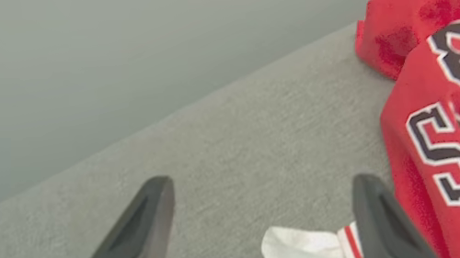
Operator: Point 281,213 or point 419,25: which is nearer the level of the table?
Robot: point 281,213
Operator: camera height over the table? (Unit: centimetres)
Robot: 22.7
